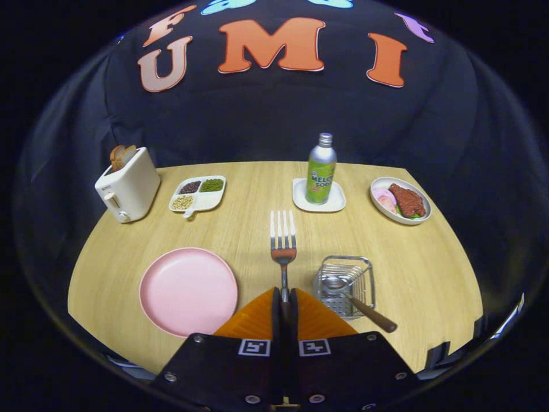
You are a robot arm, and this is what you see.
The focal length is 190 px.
[request] Please give distance of the pink plate @ (188,291) from the table @ (429,268). I need it in cm.
[reply] approx. 50.8 centimeters
[request] What is the distance between the camera and the point at (251,261) in cm?
[reply] approx. 35.3 centimeters
[request] depth of the pink plate @ (188,291)
I need it in cm.
[reply] approx. 29.2 centimeters
[request] Is the separation between the table @ (429,268) and the camera under 70 centimeters?
[reply] yes
